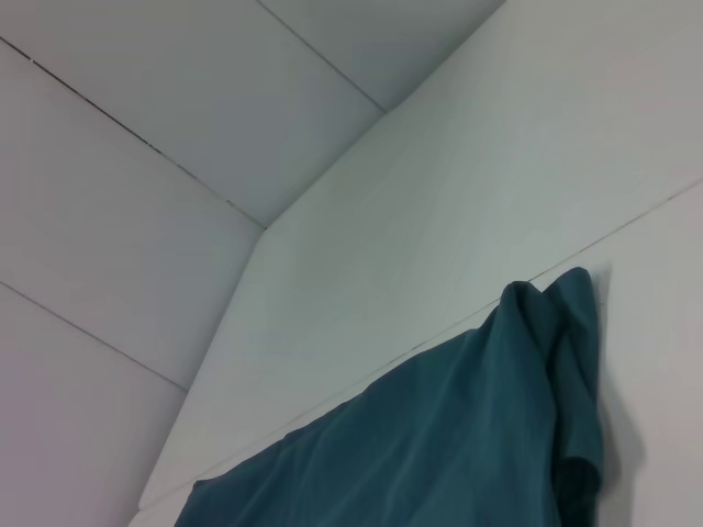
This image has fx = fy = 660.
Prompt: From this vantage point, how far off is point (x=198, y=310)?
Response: Point (x=198, y=310) is at a depth of 118.7 cm.

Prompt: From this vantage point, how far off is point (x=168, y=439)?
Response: Point (x=168, y=439) is at a depth of 100.8 cm.

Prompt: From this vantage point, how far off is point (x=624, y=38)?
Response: Point (x=624, y=38) is at a depth of 56.8 cm.

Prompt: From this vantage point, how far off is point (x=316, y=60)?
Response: Point (x=316, y=60) is at a depth of 103.0 cm.

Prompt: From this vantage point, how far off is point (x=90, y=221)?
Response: Point (x=90, y=221) is at a depth of 112.0 cm.

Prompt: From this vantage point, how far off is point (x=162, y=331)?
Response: Point (x=162, y=331) is at a depth of 112.9 cm.

